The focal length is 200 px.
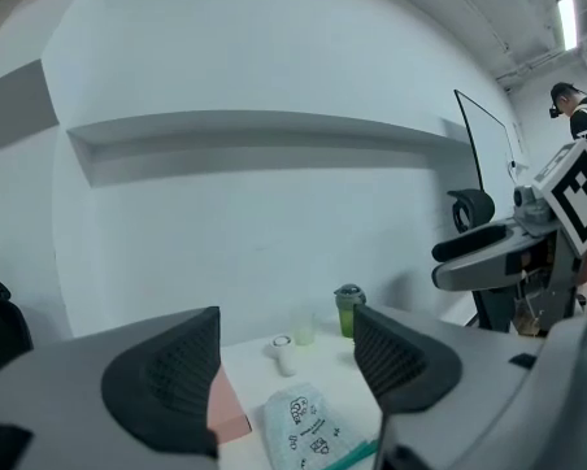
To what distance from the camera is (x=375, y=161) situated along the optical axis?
0.901m

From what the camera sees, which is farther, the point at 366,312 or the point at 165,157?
the point at 165,157

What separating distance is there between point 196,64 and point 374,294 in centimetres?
116.9

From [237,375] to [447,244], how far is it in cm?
53.8

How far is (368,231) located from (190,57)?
0.982 metres

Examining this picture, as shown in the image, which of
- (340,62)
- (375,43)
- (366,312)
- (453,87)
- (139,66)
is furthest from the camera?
(453,87)

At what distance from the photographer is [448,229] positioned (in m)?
1.142

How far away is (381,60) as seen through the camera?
2.416ft

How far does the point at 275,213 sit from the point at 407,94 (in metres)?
0.937

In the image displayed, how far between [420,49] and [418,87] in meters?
0.532

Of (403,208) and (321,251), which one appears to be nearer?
(321,251)

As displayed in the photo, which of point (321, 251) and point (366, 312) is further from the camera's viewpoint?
point (321, 251)

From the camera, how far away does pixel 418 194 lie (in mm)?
1020

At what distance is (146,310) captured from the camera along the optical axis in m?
0.560

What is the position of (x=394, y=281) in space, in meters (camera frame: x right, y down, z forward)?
(0.511, 0.243, 0.939)

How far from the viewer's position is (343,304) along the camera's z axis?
56.0cm

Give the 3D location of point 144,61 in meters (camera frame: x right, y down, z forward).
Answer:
(-0.480, -0.540, 0.385)

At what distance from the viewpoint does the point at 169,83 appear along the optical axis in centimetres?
42.3

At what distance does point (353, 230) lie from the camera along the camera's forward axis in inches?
33.30

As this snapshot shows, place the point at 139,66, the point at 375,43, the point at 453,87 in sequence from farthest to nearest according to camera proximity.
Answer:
1. the point at 453,87
2. the point at 375,43
3. the point at 139,66

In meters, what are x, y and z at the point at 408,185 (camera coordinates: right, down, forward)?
(0.649, -0.269, 0.987)

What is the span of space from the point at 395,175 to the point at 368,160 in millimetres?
200

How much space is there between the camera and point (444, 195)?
1.135m
